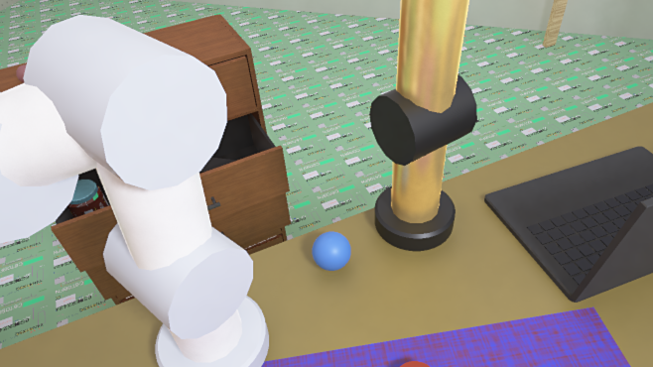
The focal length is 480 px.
how far is pixel [374, 306] from the ball seen at [331, 251] in real life
Measure in cm.
Approx. 9 centimetres
Find which of pixel [104, 162] and the ball seen at [331, 251] lies farther from the camera.
The ball seen at [331, 251]
What is the depth value of pixel [374, 306] (cm)?
Approx. 61 centimetres
distance camera pixel [238, 224]
Measure in cm.
Approx. 134 centimetres
